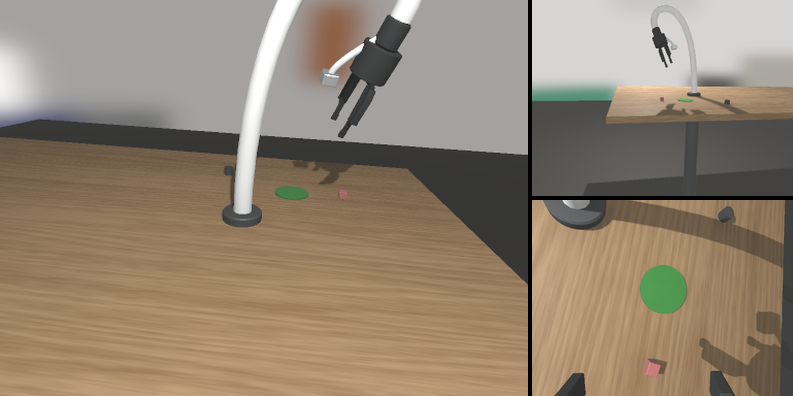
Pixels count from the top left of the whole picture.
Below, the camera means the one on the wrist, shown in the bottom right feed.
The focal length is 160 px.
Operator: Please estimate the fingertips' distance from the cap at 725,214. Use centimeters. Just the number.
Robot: 37.6
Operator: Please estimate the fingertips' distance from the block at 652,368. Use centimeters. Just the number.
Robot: 19.7
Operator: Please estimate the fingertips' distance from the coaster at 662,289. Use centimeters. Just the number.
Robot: 22.5
